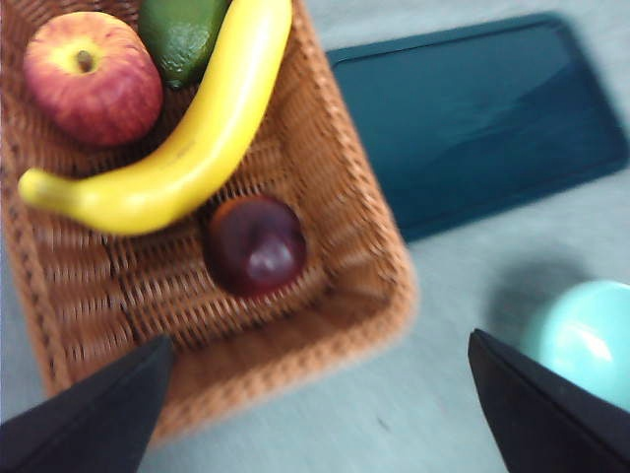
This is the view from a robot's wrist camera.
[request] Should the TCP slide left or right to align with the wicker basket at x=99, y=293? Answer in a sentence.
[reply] To reach the wicker basket at x=99, y=293, the hand has to go left.
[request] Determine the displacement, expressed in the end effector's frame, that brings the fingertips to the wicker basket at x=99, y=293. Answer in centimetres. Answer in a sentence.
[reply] The TCP reaches the wicker basket at x=99, y=293 after a tool-frame translation of 12.9 centimetres to the left, 4.9 centimetres down and 12.5 centimetres forward.
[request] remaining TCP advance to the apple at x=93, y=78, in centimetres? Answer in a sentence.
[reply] Projected onto the approach axis, the distance from the fingertips to the apple at x=93, y=78 comes to 14.5 centimetres.
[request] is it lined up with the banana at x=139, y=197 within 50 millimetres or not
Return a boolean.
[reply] false
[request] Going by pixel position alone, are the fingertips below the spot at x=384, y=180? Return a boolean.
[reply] True.
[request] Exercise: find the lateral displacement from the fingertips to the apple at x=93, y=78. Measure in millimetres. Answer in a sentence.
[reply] The lateral move that lines the hand up with the apple at x=93, y=78 is 121 millimetres to the left.
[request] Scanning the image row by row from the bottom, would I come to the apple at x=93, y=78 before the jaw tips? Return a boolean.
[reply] False.
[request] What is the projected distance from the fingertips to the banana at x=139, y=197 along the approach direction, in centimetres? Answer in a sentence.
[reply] In the pointing direction, the distance still to close between the jaws and the banana at x=139, y=197 is 13.2 centimetres.
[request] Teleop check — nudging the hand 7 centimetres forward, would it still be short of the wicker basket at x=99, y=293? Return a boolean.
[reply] true
